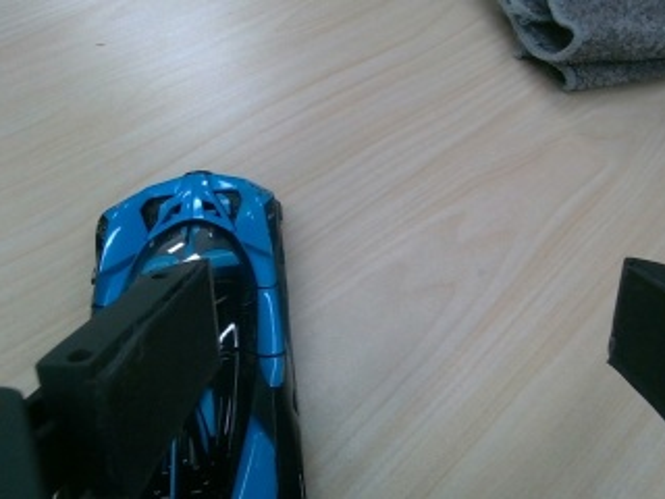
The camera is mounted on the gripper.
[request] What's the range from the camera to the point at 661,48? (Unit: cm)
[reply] Approximately 24 cm.
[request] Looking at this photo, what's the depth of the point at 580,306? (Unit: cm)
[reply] It's roughly 19 cm from the lens.
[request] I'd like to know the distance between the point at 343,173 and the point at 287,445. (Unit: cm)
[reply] 13 cm or so.
